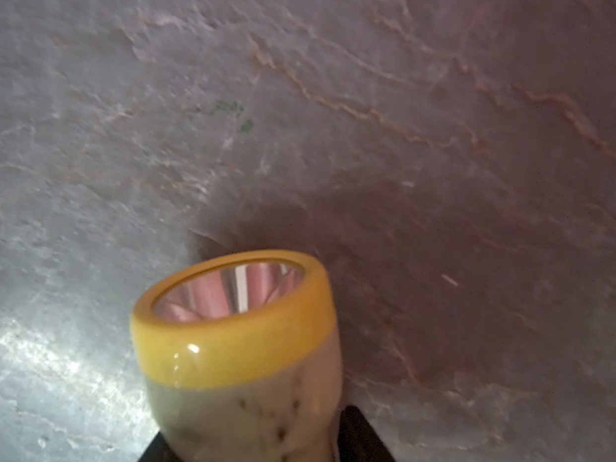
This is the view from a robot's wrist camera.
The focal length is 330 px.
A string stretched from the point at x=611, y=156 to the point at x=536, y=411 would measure 8.0 cm.
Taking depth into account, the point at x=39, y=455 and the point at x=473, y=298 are 14.7 cm apart.
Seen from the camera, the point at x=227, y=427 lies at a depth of 5.9 cm.
